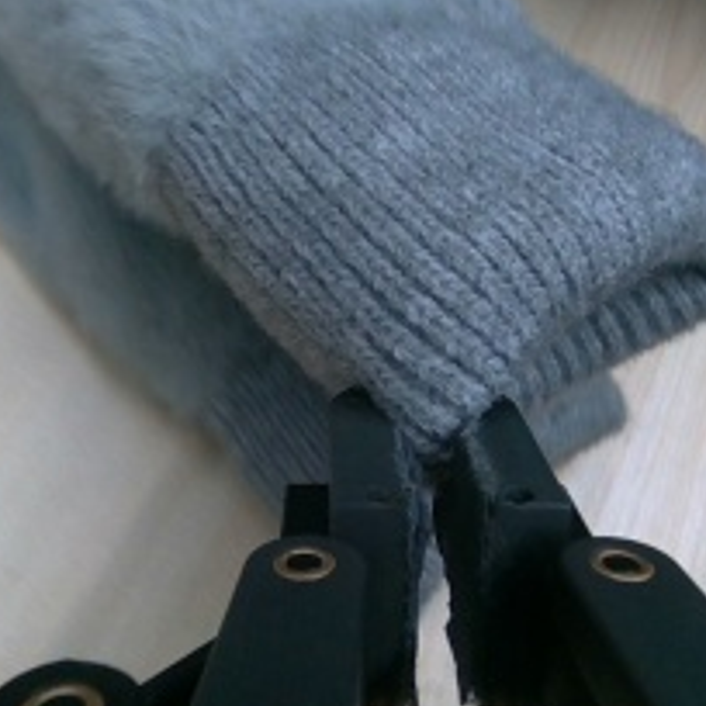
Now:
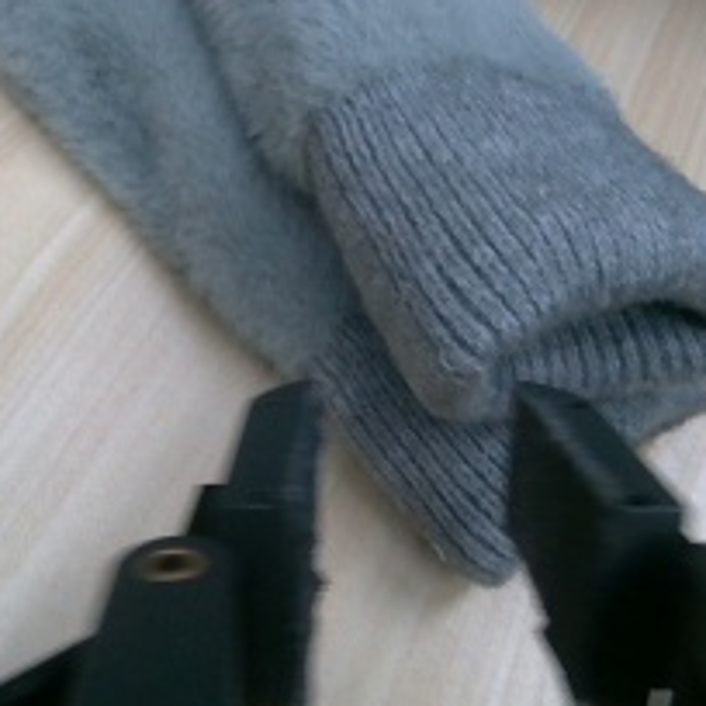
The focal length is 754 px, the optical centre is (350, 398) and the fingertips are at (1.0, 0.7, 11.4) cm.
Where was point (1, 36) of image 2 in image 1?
out of view
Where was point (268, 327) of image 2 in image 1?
[157, 372]
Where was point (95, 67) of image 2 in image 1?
out of view
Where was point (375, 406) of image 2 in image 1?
[270, 452]
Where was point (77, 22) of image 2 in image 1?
out of view
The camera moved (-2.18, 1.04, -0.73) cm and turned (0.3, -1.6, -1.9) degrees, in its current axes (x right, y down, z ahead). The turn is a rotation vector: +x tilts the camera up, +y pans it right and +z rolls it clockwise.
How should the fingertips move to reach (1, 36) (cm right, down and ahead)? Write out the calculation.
In image 1: out of view, so can't triangulate
Depth ~ 20.6 cm
Right of the camera = (x - centre x) * depth / focal length = (1 - 350) * 20.6 / 754 = -9.5 cm
Down from the camera = (y - centre y) * depth / focal length = (36 - 398) * 20.6 / 754 = -9.9 cm
Offset = (right, down, depth) - fingertips = (-9.5, -9.9, 20.6) - (1.0, 0.7, 11.4) = (-10.5, -10.6, 9.2) cm
Would closing now pinch that exact spot? no
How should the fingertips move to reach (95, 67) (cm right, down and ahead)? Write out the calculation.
In image 1: out of view, so can't triangulate
Depth ~ 20.3 cm
Right of the camera = (x - centre x) * depth / focal length = (95 - 350) * 20.3 / 754 = -6.9 cm
Down from the camera = (y - centre y) * depth / focal length = (67 - 398) * 20.3 / 754 = -8.9 cm
Offset = (right, down, depth) - fingertips = (-6.9, -8.9, 20.3) - (1.0, 0.7, 11.4) = (-7.9, -9.6, 8.9) cm
Would closing now pinch that exact spot? no
